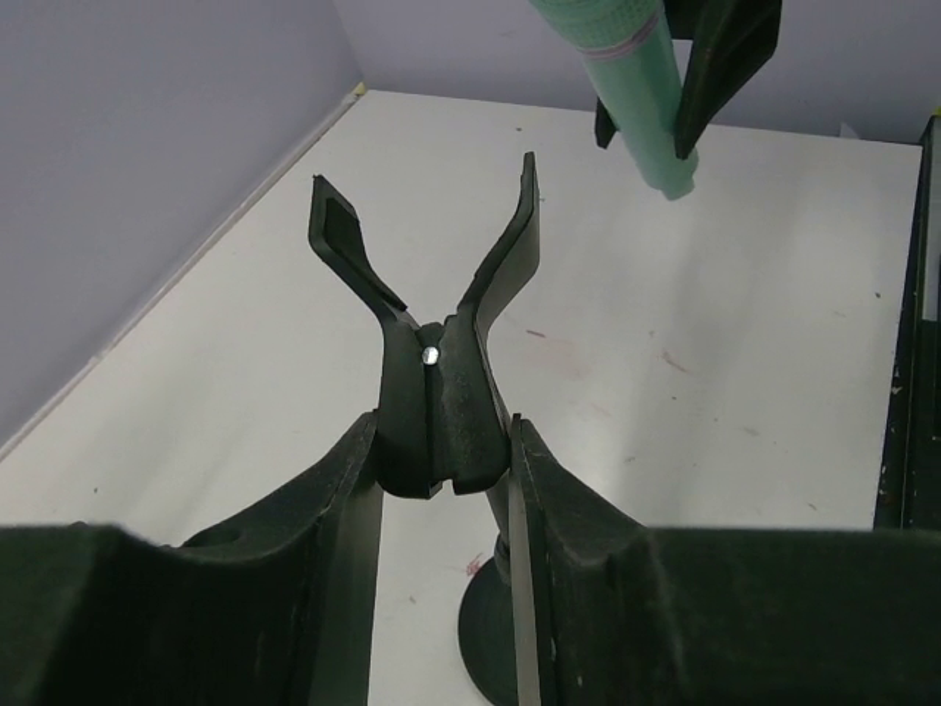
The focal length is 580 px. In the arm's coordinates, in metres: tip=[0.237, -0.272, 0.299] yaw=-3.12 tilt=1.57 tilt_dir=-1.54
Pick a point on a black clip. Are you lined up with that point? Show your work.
Black clip: pixel (443, 419)
Where the gripper would land if it went straight down: (449, 432)
Gap right in the image ≈ 0.004 m
Gap up in the image ≈ -0.011 m (measured parallel to the ground, though from here the point appears above the landing spot)
Image right, in the arm's axes = (cos(yaw), sin(yaw)) = (cos(-3.12), sin(-3.12)) = (-1.000, -0.022)
Image up, in the arm's axes = (-sin(yaw), cos(yaw)) = (0.022, -1.000)
Move = gap right * image right + gap up * image up = 0.004 * (-1.000, -0.022) + (-0.011) * (0.022, -1.000) = (-0.004, 0.011) m
New position = tip + move = (0.237, -0.272) + (-0.004, 0.011) = (0.233, -0.261) m
Length of the move = sqrt((-0.004)^2 + 0.011^2) = 0.012 m
Lined up (within 0.02 m)? 0.012 < 0.02, so yes
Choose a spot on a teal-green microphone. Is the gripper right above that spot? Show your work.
Teal-green microphone: pixel (622, 40)
Where the gripper would land if it went straight down: (449, 432)
Gap right in the image ≈ 0.065 m
Gap up in the image ≈ 0.132 m
Image right, in the arm's axes = (cos(yaw), sin(yaw)) = (cos(-3.12), sin(-3.12)) = (-1.000, -0.022)
Image up, in the arm's axes = (-sin(yaw), cos(yaw)) = (0.022, -1.000)
Move = gap right * image right + gap up * image up = 0.065 * (-1.000, -0.022) + 0.132 * (0.022, -1.000) = (-0.062, -0.133) m
New position = tip + move = (0.237, -0.272) + (-0.062, -0.133) = (0.175, -0.405) m
Length of the move = sqrt((-0.062)^2 + (-0.133)^2) = 0.147 m
Lined up (within 0.02 m)? 0.147 >= 0.02, so no
